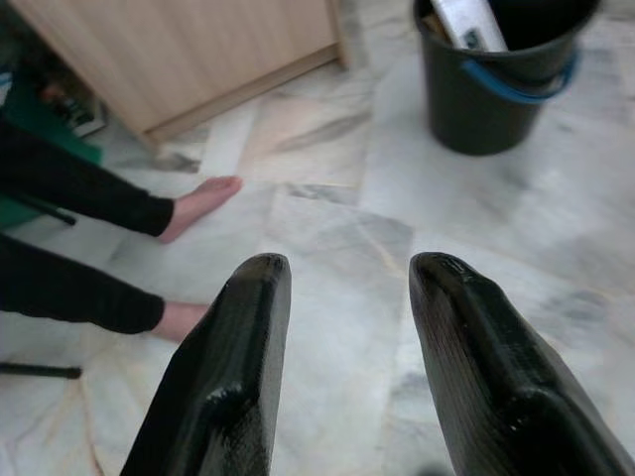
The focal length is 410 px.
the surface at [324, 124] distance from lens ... 98 centimetres
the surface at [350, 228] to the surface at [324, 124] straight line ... 30 centimetres
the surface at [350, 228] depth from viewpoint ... 83 centimetres
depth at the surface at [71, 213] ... 104 centimetres
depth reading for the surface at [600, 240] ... 75 centimetres
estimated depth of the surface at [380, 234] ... 82 centimetres
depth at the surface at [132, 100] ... 93 centimetres
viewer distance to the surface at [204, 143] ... 105 centimetres
